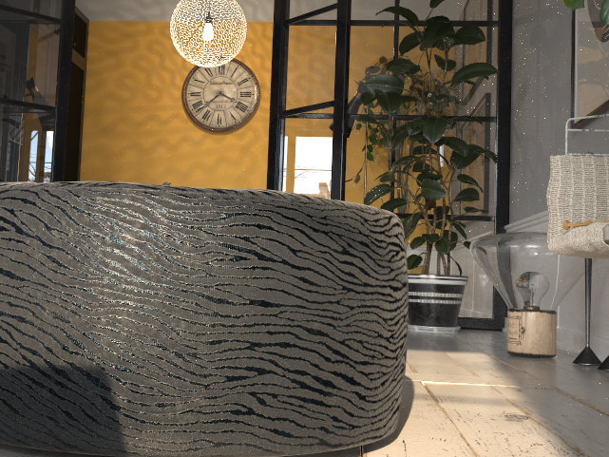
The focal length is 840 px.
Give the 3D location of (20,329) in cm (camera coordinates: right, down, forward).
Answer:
(-34, 12, 98)

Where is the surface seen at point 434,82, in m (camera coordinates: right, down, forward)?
(0.76, -0.86, 4.99)

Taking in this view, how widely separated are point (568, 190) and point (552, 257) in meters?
0.35

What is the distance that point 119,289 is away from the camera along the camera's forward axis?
961 mm

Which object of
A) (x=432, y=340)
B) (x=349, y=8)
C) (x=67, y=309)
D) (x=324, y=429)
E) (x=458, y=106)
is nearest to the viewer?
(x=67, y=309)

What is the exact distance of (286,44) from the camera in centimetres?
499

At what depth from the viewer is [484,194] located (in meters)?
4.94

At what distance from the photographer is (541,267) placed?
2876mm

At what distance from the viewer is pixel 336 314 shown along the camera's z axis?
41.6 inches

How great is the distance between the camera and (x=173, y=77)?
7793mm

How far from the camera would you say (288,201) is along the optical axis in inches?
40.7

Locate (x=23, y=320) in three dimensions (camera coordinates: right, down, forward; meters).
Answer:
(-0.33, 0.11, 0.98)

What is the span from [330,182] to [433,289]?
802mm

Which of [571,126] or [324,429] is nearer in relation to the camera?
[324,429]

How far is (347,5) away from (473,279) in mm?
1711

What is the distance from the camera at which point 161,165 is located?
7.75 m

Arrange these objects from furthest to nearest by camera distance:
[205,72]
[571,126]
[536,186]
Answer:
[205,72] → [536,186] → [571,126]

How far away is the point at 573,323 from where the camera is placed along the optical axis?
3466 mm

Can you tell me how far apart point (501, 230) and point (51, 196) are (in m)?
4.16

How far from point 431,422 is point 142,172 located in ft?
21.6

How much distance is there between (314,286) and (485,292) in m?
4.01

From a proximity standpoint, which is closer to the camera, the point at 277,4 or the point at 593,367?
the point at 593,367

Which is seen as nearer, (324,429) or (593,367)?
(324,429)
